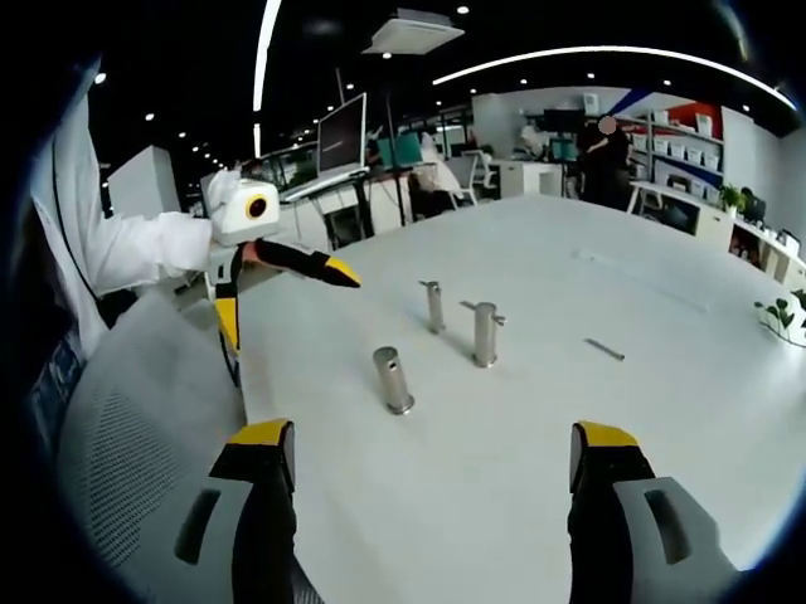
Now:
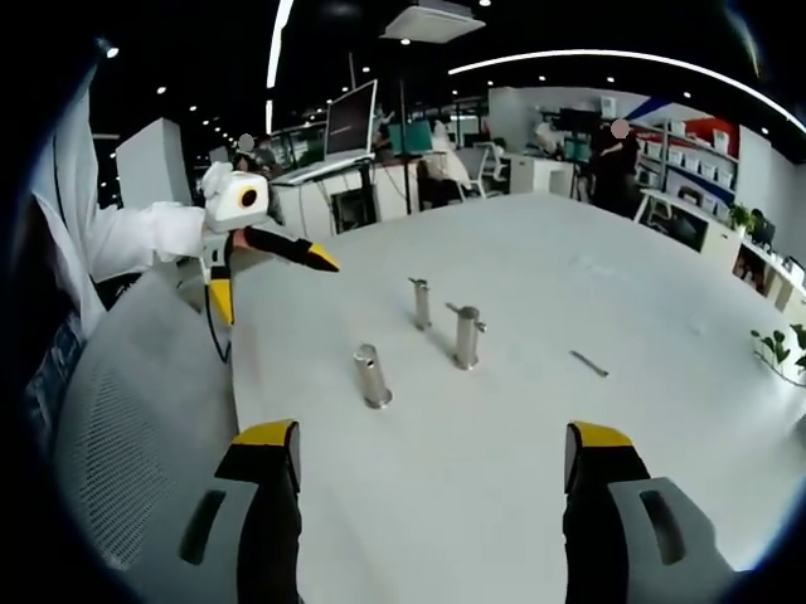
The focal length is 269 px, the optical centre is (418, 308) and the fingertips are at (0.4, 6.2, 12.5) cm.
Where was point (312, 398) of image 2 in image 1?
[331, 409]
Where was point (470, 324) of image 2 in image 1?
[487, 319]
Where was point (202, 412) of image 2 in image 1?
[211, 433]
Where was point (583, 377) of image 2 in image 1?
[600, 363]
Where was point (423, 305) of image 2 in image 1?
[436, 307]
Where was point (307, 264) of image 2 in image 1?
[323, 279]
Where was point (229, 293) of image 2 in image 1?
[235, 313]
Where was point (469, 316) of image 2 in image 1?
[485, 312]
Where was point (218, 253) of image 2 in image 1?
[224, 269]
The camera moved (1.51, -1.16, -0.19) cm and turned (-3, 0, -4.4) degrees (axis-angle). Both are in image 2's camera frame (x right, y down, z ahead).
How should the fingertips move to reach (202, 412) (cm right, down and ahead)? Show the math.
In image 1: (211, 433)
Lens distortion: too large to triangulate
Depth by eye ≈ 20.6 cm
Right of the camera ≈ -23.6 cm
Down from the camera ≈ 11.4 cm
From the fingertips = (right, down, depth) - fingertips = (-23.6, 11.4, 20.6) - (0.4, 6.2, 12.5) = (-24.0, 5.2, 8.1) cm
Is that point where the fingertips would close? no
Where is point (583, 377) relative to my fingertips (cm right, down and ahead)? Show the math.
In image 1: (600, 363)
Lens distortion: too large to triangulate
Depth by eye ≈ 23.4 cm
Right of the camera ≈ 17.1 cm
Down from the camera ≈ 7.2 cm
From the fingertips = (right, down, depth) - fingertips = (17.1, 7.2, 23.4) - (0.4, 6.2, 12.5) = (16.7, 1.0, 10.9) cm
Is that point where the fingertips would close? no
